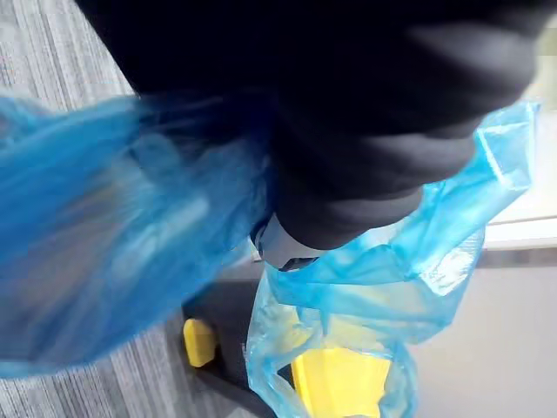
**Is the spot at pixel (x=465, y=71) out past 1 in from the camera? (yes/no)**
Yes

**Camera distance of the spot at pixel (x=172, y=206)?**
Approximately 7.2 cm

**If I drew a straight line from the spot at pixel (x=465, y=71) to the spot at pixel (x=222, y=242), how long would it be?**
Approximately 7.0 cm

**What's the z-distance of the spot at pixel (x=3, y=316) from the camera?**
Approximately 6.9 cm

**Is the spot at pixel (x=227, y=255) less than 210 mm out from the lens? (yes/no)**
Yes

